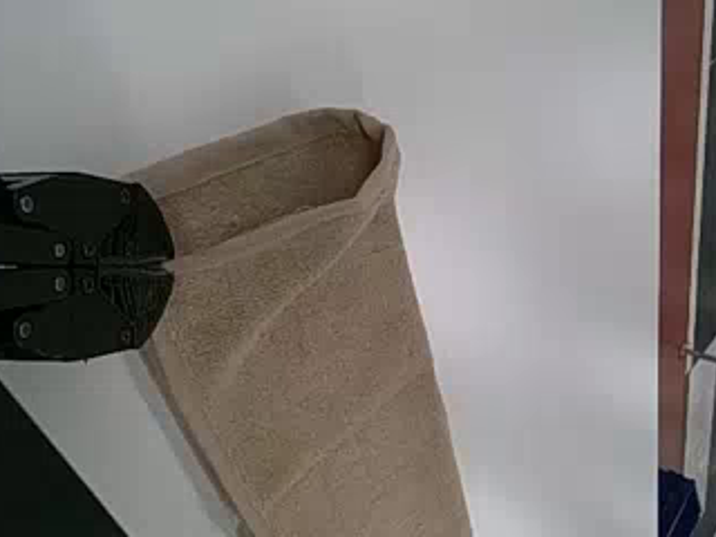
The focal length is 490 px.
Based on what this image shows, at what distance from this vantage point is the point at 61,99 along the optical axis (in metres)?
0.186

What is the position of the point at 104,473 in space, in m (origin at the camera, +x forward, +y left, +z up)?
(0.232, 0.125, -0.101)

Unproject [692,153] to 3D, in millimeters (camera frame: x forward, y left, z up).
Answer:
(2690, -1812, 626)

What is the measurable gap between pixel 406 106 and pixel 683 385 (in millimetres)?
4003

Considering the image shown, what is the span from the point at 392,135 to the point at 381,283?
93mm

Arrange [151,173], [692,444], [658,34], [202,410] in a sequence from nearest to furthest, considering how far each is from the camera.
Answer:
1. [151,173]
2. [202,410]
3. [658,34]
4. [692,444]

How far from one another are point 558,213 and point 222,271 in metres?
0.319

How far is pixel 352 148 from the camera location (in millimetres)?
272

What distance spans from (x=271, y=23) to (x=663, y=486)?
2559 millimetres

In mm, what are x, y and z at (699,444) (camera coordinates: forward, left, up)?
(4061, -2783, -1437)

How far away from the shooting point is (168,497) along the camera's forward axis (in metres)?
0.257

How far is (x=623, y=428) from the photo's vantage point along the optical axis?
25.83 inches

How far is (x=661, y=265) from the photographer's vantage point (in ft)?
9.047

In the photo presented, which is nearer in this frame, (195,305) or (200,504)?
(195,305)

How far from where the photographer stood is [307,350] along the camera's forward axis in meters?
0.286

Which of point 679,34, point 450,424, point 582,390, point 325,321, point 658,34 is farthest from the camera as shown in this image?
point 679,34

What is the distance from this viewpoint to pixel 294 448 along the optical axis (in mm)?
294

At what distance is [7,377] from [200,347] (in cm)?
8.2

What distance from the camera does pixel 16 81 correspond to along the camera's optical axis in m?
0.176

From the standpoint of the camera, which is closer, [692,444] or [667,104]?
[667,104]

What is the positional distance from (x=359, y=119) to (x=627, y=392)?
566 mm

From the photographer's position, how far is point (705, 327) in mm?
3495
